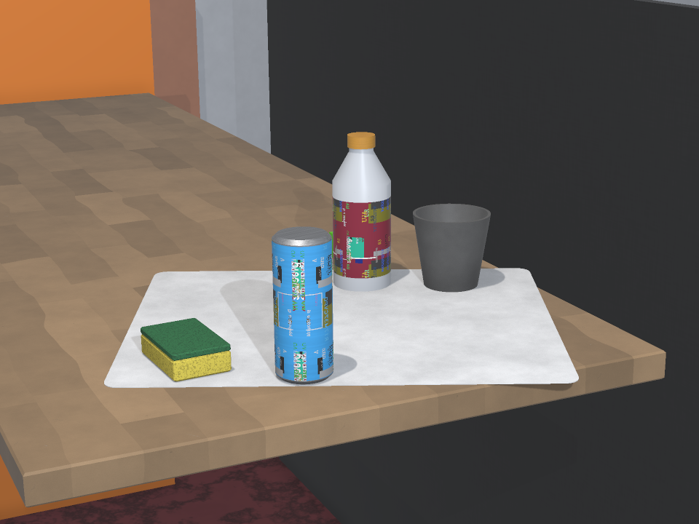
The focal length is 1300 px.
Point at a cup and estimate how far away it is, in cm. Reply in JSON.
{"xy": [451, 244], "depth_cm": 138.7}
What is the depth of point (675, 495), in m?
1.71
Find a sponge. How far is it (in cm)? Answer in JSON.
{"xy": [186, 349], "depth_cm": 117.2}
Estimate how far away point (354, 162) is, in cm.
139.1
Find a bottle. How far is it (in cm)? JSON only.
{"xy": [361, 218], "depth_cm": 139.3}
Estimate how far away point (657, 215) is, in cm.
166.6
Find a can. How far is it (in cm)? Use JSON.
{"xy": [303, 304], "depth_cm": 113.5}
